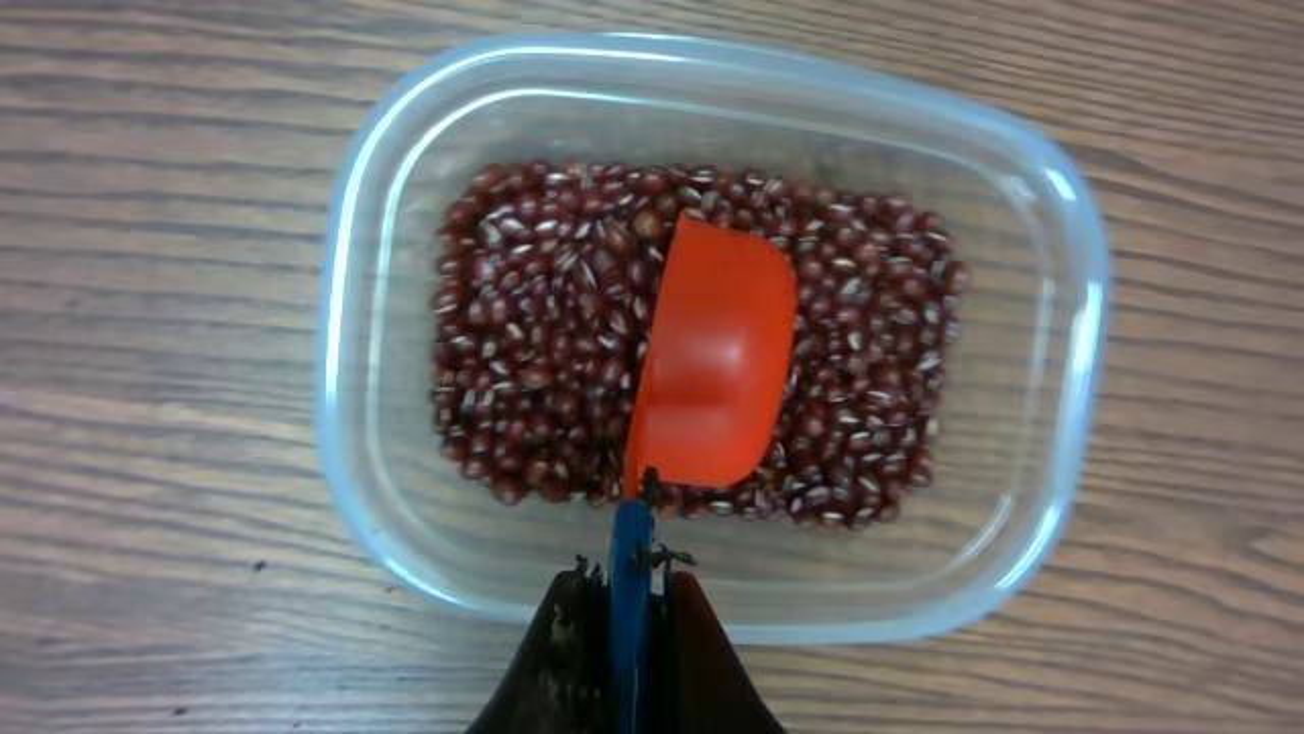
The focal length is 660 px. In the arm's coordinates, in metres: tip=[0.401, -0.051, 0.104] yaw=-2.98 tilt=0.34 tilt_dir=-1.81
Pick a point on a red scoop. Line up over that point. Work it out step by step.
Red scoop: at (708, 398)
Going straight down, the gripper lands at: (645, 607)
Offset right in the image ≈ 0.020 m
Offset up in the image ≈ 0.022 m
Image right, in the arm's axes = (cos(yaw), sin(yaw)) = (cos(-2.98), sin(-2.98)) = (-0.987, -0.161)
Image up, in the arm's axes = (-sin(yaw), cos(yaw)) = (0.161, -0.987)
Move = offset right · image right + offset up · image up = 0.020 · (-0.987, -0.161) + 0.022 · (0.161, -0.987) = (-0.016, -0.025) m
Goal = tip + move = (0.401, -0.051) + (-0.016, -0.025) = (0.385, -0.076) m
Distance to move = √((-0.016)² + (-0.025)²) = 0.030 m
Lined up before the move (within 0.02 m)? 0.030 ≥ 0.02, so no
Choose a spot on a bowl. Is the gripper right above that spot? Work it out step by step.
Bowl: at (555, 94)
Going straight down, the gripper lands at: (645, 607)
Offset right in the image ≈ -0.012 m
Offset up in the image ≈ 0.100 m
Image right, in the arm's axes = (cos(yaw), sin(yaw)) = (cos(-2.98), sin(-2.98)) = (-0.987, -0.161)
Image up, in the arm's axes = (-sin(yaw), cos(yaw)) = (0.161, -0.987)
Move = offset right · image right + offset up · image up = -0.012 · (-0.987, -0.161) + 0.100 · (0.161, -0.987) = (0.028, -0.097) m
Goal = tip + move = (0.401, -0.051) + (0.028, -0.097) = (0.429, -0.148) m
Distance to move = √(0.028² + (-0.097)²) = 0.101 m
Lined up (within 0.02 m)? 0.101 ≥ 0.02, so no
